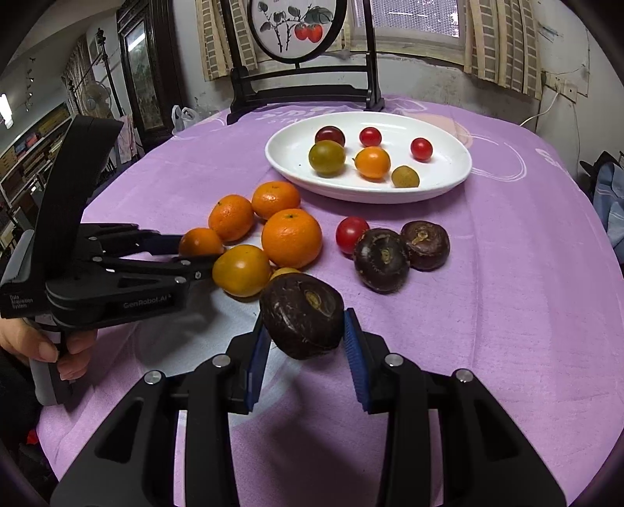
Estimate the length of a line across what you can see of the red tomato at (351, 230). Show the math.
Actual size: about 2.9 cm
Edge pixels: (340, 250), (359, 217)
Apparent size = sqrt((359 - 340)^2 + (250 - 217)^2) = 38 px
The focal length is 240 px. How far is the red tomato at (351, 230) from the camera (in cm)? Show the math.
Depth = focal length * actual size / apparent size = 240 * 2.9 / 38 = 18.3 cm
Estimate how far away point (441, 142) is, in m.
0.27
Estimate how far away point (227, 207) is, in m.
0.20
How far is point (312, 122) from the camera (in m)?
0.34
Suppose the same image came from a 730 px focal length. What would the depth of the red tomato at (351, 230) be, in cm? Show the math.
Depth = focal length * actual size / apparent size = 730 * 2.9 / 38 = 55.7 cm
